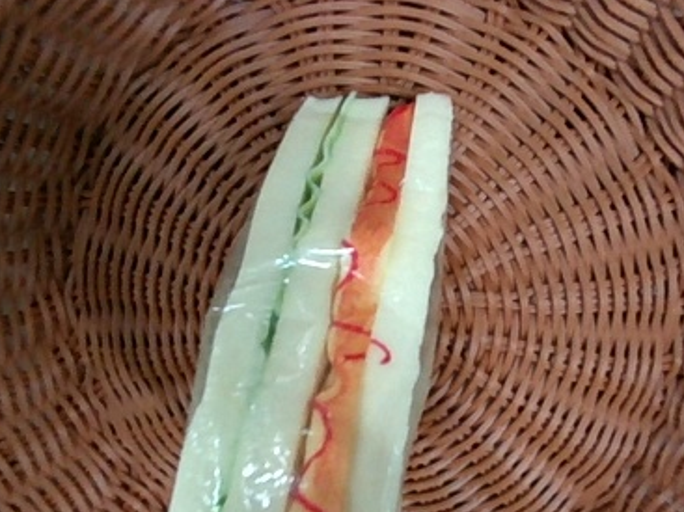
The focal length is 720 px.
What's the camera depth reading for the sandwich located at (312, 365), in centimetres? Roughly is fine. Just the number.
17

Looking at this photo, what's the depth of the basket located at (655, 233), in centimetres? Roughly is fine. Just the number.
23

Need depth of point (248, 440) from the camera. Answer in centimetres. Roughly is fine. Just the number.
16

